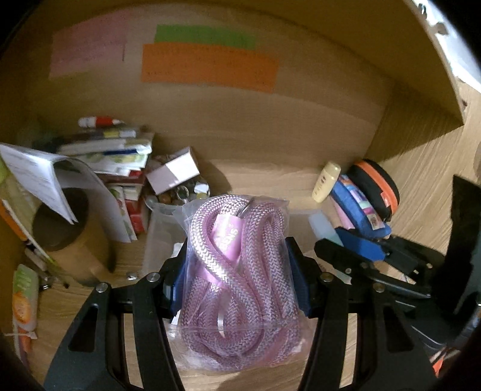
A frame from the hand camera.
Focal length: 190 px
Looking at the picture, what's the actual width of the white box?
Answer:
35mm
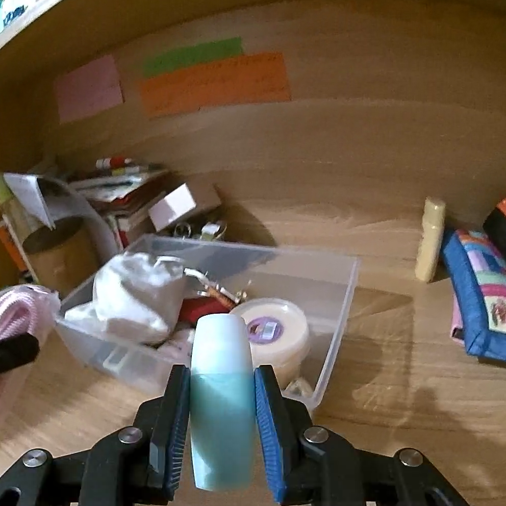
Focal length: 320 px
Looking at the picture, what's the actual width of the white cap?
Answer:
22mm
